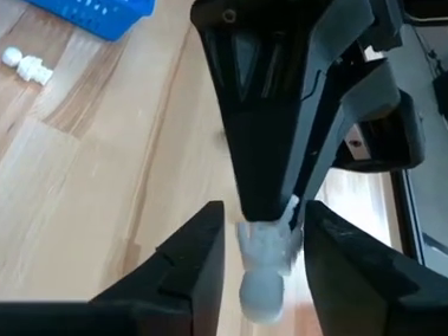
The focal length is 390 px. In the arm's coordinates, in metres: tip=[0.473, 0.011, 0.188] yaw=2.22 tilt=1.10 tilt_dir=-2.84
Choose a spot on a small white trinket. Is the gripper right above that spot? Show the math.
Small white trinket: pixel (261, 273)
Spot straight below the gripper: (272, 223)
Gap right in the image ≈ -0.002 m
Gap up in the image ≈ -0.014 m
Image right, in the arm's axes = (cos(yaw), sin(yaw)) = (cos(2.22), sin(2.22)) = (-0.605, 0.797)
Image up, in the arm's axes = (-sin(yaw), cos(yaw)) = (-0.797, -0.605)
Move = gap right × image right + gap up × image up = -0.002 × (-0.605, 0.797) + (-0.014) × (-0.797, -0.605) = (0.012, 0.007) m
New position = tip + move = (0.473, 0.011) + (0.012, 0.007) = (0.485, 0.018) m
Length of the move = √(0.012² + 0.007²) = 0.014 m
Lined up (within 0.02 m)? 0.014 < 0.02, so yes
